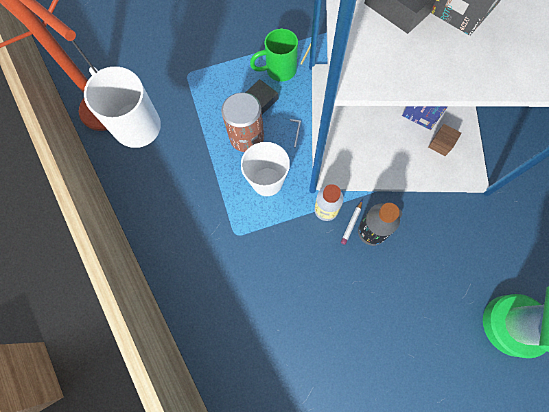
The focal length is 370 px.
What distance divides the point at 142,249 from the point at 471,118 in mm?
719

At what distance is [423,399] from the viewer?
2.045 ft

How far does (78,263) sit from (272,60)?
51.99 inches

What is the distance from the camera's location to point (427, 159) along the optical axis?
0.747 metres

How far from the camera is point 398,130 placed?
0.769 meters

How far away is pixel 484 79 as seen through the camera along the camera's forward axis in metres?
0.454

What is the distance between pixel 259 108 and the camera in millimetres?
683

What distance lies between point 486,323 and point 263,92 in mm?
612

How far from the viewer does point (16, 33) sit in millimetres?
768

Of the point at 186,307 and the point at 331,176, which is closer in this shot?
the point at 186,307

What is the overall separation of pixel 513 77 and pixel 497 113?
1.253 feet

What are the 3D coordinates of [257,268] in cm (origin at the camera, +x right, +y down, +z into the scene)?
(-3.3, 11.7, 70.1)

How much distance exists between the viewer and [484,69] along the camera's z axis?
459mm

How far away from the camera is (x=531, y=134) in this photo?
77.0 cm

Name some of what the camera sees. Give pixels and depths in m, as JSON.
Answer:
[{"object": "bottle", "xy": [379, 224], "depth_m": 0.612}, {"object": "can", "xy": [243, 120], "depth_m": 0.675}, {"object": "mug", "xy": [119, 100], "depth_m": 0.600}]

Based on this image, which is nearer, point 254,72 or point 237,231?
point 237,231

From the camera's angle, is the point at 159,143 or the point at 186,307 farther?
the point at 159,143

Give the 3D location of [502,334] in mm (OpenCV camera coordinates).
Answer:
(381, 214, 619)
